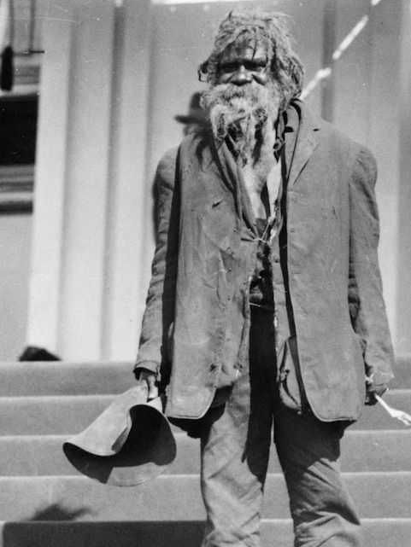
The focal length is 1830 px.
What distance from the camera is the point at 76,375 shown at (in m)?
8.68

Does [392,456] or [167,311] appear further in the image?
[392,456]

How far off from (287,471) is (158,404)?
1.43ft

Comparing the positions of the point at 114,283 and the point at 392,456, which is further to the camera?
the point at 114,283

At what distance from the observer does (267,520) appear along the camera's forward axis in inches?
258

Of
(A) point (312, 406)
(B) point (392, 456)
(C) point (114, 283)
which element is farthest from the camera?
(C) point (114, 283)

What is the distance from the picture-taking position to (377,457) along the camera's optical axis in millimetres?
7248

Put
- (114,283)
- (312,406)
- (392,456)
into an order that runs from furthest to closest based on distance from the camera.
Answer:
(114,283) > (392,456) > (312,406)

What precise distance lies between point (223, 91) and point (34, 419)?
2.82 m

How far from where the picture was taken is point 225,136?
5.67 m

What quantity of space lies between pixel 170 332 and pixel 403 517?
5.15ft

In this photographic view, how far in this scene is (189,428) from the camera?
18.2 ft

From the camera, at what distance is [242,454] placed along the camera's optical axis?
5.47 metres

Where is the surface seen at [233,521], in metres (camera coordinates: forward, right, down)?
(5.39, 0.08, 0.73)

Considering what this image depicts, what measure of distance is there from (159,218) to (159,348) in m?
0.42

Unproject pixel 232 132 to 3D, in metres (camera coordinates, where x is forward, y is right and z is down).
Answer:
(5.68, 0.08, -0.44)

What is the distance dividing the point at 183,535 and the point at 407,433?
4.21ft

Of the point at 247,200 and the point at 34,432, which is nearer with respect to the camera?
the point at 247,200

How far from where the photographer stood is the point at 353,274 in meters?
5.64

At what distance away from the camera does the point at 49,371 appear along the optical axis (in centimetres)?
875

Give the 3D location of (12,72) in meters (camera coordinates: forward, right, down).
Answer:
(12.40, -1.30, -1.35)

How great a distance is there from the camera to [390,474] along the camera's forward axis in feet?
22.4

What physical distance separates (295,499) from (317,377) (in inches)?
15.1
